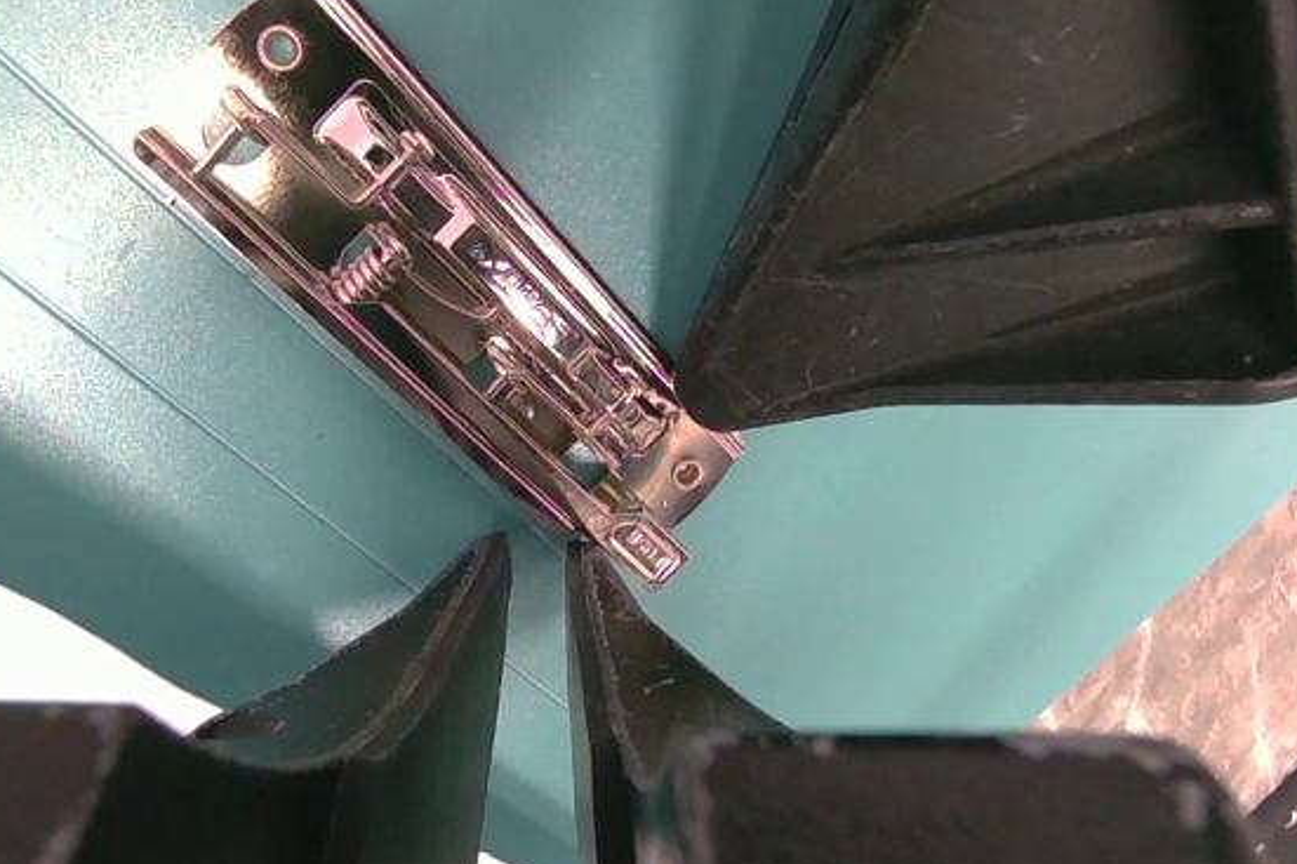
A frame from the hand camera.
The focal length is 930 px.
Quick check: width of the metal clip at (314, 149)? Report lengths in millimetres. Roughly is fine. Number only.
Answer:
31
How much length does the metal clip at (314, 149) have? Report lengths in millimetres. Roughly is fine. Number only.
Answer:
96
